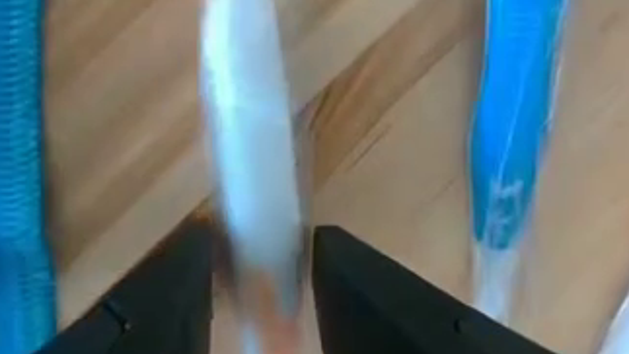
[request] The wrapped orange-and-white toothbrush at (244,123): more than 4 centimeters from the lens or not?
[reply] yes
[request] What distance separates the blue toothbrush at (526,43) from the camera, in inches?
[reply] 4.2 inches
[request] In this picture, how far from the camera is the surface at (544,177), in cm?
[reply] 12.6 centimeters
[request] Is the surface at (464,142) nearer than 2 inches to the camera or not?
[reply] no
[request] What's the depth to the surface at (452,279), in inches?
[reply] 4.9 inches
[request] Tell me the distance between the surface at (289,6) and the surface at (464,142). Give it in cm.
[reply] 4.1 centimeters
